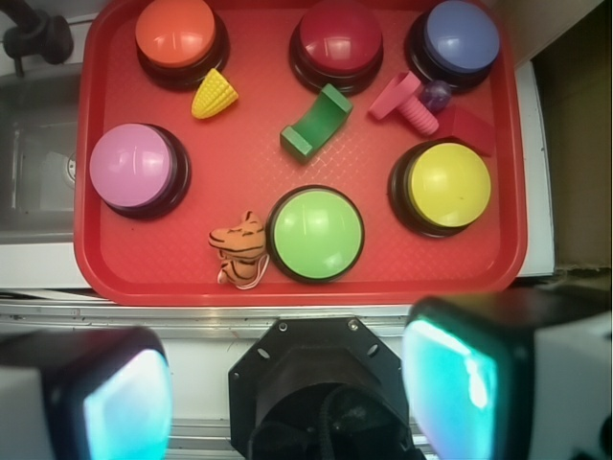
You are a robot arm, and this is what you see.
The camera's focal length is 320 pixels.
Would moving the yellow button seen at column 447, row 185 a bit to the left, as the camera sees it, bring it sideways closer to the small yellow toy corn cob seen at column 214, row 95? Yes
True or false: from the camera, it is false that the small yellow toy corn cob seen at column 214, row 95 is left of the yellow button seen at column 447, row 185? False
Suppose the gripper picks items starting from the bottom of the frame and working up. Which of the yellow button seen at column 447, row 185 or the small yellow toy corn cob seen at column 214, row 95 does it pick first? The yellow button
